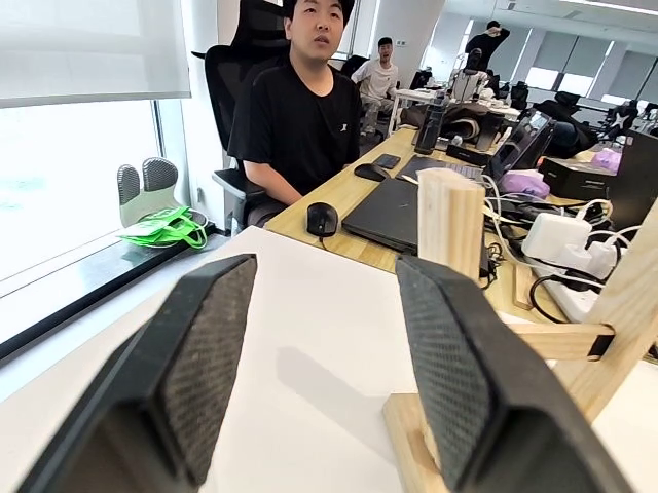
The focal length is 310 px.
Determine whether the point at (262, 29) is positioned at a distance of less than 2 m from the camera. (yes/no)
Yes.
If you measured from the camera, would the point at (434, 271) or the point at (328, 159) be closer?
The point at (434, 271).
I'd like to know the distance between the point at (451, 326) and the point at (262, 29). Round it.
1.22 m.
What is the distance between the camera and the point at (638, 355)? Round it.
0.18 m.
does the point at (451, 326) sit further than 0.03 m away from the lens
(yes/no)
Yes.
